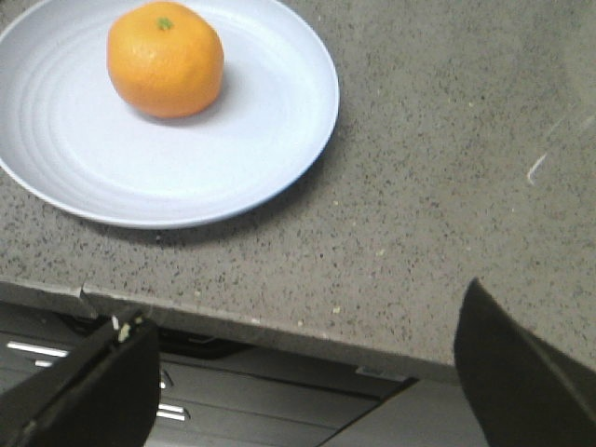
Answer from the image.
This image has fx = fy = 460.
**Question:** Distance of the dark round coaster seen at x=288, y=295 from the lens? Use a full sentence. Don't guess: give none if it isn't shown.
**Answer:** none

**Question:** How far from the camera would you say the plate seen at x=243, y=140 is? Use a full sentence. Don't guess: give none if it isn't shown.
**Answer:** The camera sees the plate seen at x=243, y=140 at a depth of 31.6 centimeters.

